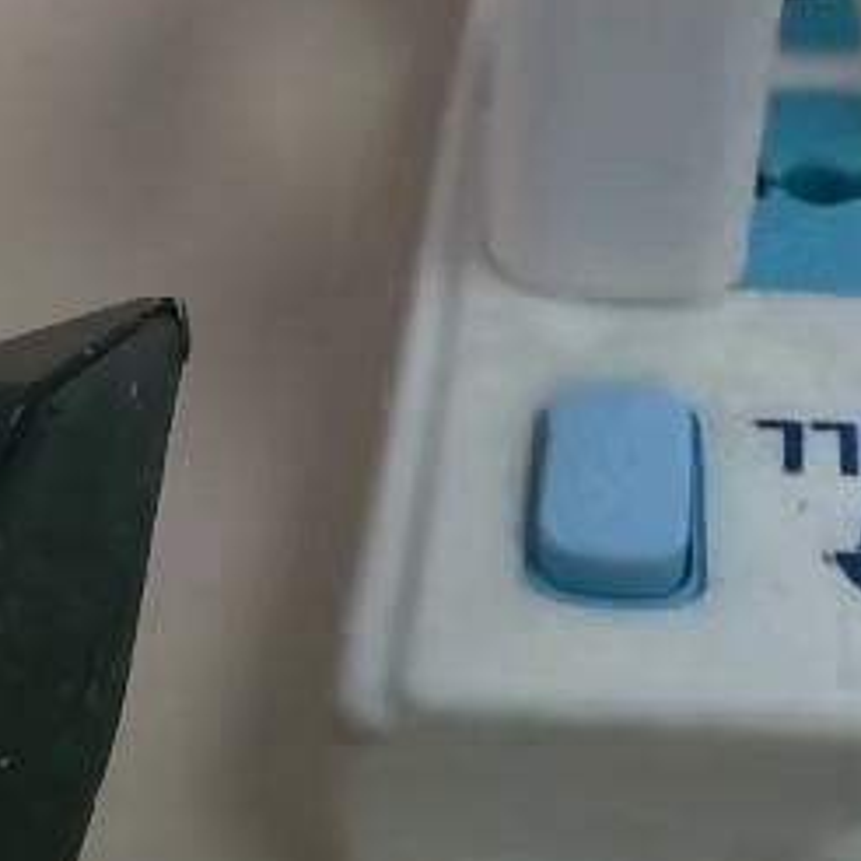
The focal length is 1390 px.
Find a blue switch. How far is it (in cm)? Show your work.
Pixel: (614, 537)
Endpoints: (533, 495), (701, 495)
Size in the image = 701 - 533 = 168 px
Actual size ≈ 1.3 cm
Distance from the camera = focal length × actual size / size in the image = 1390 × 1.3 / 168 = 10.8 cm
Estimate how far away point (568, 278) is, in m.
0.123
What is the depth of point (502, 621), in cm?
9.8
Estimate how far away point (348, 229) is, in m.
0.182
